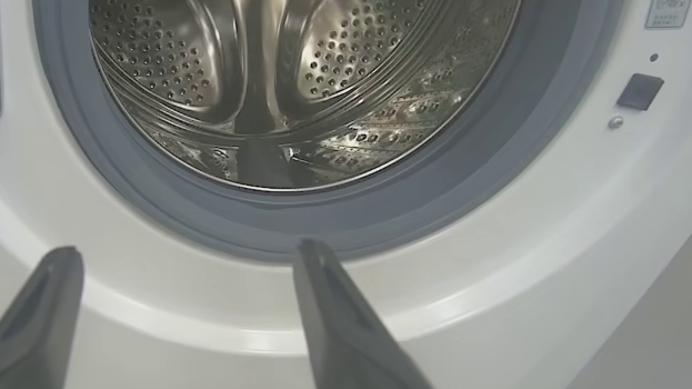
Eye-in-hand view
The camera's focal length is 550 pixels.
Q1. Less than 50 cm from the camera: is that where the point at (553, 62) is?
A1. yes

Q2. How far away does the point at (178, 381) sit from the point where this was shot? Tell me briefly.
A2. I'd say 43.4 cm.

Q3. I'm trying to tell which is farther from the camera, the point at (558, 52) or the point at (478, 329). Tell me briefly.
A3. The point at (478, 329), by depth.

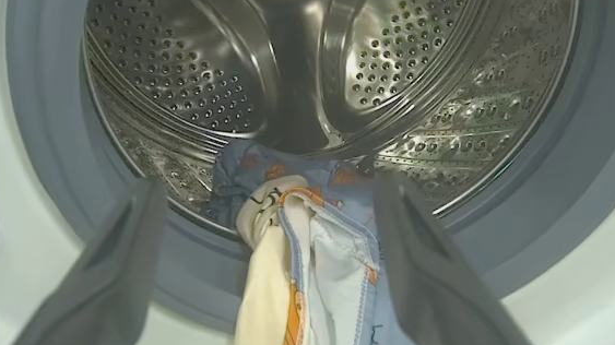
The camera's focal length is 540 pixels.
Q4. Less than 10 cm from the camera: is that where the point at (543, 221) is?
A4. no

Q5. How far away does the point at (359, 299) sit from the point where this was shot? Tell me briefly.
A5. I'd say 32.7 cm.

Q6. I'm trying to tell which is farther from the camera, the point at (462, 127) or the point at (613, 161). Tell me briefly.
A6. The point at (462, 127), by depth.

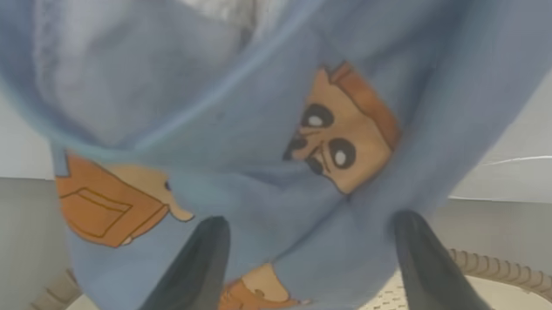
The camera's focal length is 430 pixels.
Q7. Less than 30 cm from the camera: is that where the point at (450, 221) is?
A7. no

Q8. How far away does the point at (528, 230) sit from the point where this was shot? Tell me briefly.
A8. I'd say 39.3 cm.

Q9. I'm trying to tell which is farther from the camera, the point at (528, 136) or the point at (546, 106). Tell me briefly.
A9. The point at (528, 136), by depth.

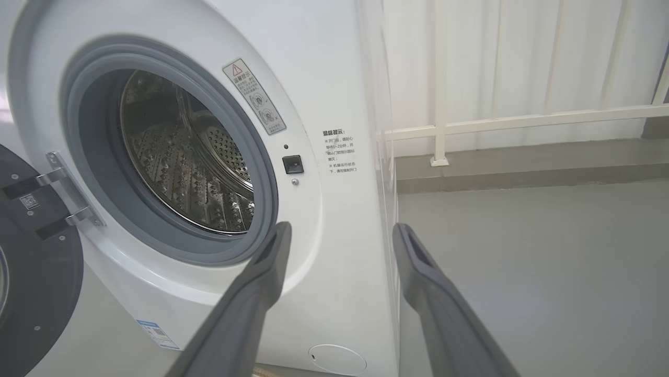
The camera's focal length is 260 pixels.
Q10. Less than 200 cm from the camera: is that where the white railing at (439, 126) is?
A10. yes

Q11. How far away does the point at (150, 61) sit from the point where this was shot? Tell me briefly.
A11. I'd say 26.5 cm.

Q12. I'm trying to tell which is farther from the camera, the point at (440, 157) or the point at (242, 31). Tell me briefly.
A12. The point at (440, 157), by depth.

